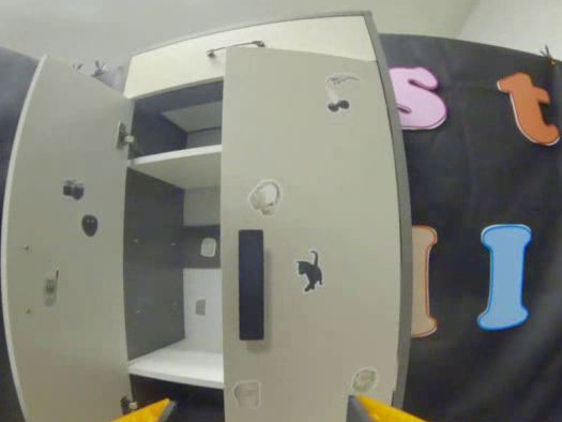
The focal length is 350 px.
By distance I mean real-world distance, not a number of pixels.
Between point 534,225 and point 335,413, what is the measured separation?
0.778 metres

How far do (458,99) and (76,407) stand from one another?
1219 millimetres

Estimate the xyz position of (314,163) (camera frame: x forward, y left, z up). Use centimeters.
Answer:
(47.3, -4.6, 7.6)

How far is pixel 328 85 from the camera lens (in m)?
0.499

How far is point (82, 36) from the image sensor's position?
56.94 inches

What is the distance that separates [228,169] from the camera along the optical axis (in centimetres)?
43.5

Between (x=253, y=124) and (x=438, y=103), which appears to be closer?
(x=253, y=124)

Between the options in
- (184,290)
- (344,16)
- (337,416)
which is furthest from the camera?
(184,290)

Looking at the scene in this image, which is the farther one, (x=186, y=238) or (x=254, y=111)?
(x=186, y=238)

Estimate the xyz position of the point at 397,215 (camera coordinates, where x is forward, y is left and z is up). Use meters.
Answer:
(0.471, -0.167, -0.004)

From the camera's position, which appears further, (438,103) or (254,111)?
(438,103)

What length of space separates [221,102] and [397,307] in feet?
1.913

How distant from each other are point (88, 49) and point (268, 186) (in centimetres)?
172.3

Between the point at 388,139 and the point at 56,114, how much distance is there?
1.670ft

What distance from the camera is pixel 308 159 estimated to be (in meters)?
0.472

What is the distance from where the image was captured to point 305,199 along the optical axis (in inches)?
18.16

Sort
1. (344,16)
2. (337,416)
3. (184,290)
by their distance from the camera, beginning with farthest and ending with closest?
(184,290) > (344,16) > (337,416)

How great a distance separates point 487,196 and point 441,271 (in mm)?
266

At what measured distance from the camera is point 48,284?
0.407 metres

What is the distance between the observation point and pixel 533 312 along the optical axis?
72.8 cm

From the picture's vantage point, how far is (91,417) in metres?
0.421

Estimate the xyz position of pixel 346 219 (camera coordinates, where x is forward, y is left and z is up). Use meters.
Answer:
(0.470, -0.091, -0.011)

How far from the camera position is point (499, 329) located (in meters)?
0.745
